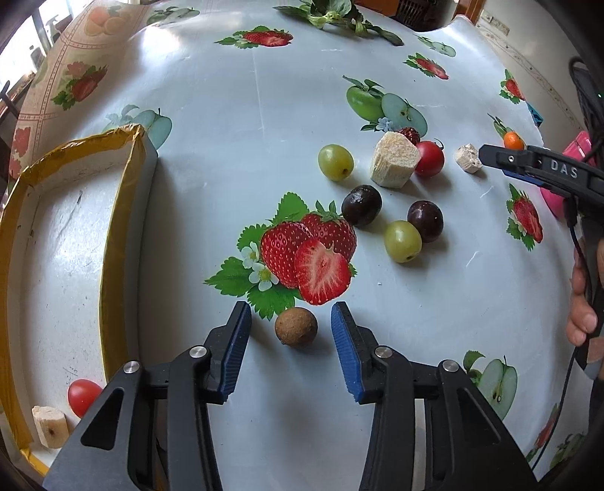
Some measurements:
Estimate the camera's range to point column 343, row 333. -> I'd say 9.3 cm.
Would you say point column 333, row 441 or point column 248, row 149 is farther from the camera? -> That's point column 248, row 149.
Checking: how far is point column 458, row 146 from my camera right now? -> 18.4 cm.
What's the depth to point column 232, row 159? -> 16.1 cm.
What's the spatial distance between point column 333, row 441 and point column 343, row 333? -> 7.5 cm or so.
